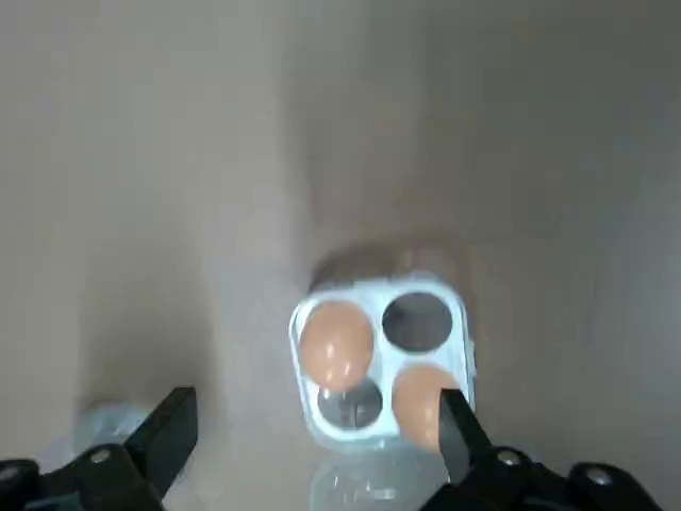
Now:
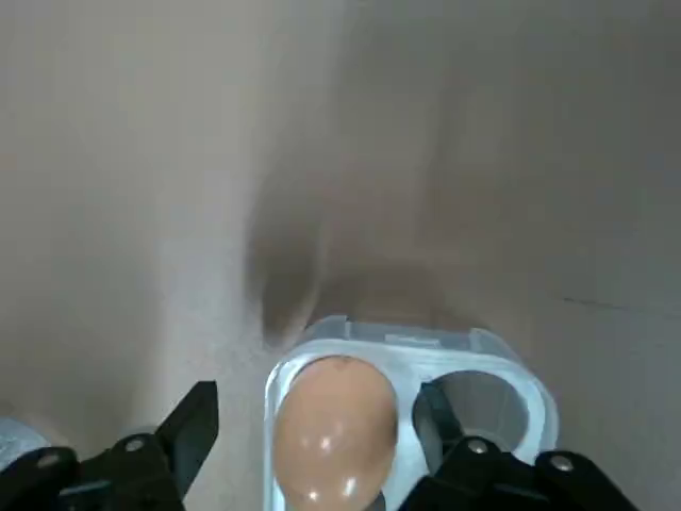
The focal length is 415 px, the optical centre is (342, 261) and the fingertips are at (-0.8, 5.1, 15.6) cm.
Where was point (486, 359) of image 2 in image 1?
[420, 283]
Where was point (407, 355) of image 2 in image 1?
[371, 291]
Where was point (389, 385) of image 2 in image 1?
[364, 312]
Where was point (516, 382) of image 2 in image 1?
[440, 294]
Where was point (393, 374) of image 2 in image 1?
[364, 304]
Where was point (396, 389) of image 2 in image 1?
[368, 313]
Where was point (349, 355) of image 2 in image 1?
[337, 297]
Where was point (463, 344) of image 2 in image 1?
[405, 277]
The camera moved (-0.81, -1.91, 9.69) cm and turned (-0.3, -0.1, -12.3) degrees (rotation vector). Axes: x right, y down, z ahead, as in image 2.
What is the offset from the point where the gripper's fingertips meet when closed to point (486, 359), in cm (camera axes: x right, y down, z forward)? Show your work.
Match in image 1: (420, 283)
Lens distortion: small
With the camera's turn undone = (420, 283) rotated by (0.3, 0.1, 12.3) degrees = (414, 297)
Disparity in x = 414 - 486 = -72 px
Pixels from centre = 414 - 342 = 72 px
Depth = (focal length · move right - pixels from centre · move ahead) / disparity = (415 · (-0.81) - 72 · 9.69) / (-72) = (-336.15 - 697.68) / (-72) = -1033.83 / (-72) = 14.4 cm
Right of the camera = (x - centre x) · depth / focal length = (486 - 342) · 14.4 / 415 = 5.0 cm
Down from the camera = (y - centre y) · depth / focal length = (359 - 261) · 14.4 / 415 = 3.4 cm
From the fingertips = (right, down, depth) - fingertips = (5.0, 3.4, 14.4) - (-0.8, 5.1, 15.6) = (5.8, -1.7, -1.2) cm
Would closing now pinch that exact spot? no
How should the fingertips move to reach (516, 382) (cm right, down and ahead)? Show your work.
Match in image 1: (440, 294)
Lens distortion: small
With the camera's turn undone = (440, 294) rotated by (0.3, 0.1, 12.3) degrees = (432, 312)
Disparity in x = 432 - 516 = -84 px
Pixels from centre = 432 - 342 = 90 px
Depth = (focal length · move right - pixels from centre · move ahead) / disparity = (415 · (-0.81) - 90 · 9.69) / (-84) = (-336.15 - 872.1) / (-84) = -1208.25 / (-84) = 14.4 cm
Right of the camera = (x - centre x) · depth / focal length = (516 - 342) · 14.4 / 415 = 6.0 cm
Down from the camera = (y - centre y) · depth / focal length = (382 - 261) · 14.4 / 415 = 4.2 cm
From the fingertips = (right, down, depth) - fingertips = (6.0, 4.2, 14.4) - (-0.8, 5.1, 15.6) = (6.8, -0.9, -1.2) cm
Would closing now pinch that exact spot? no
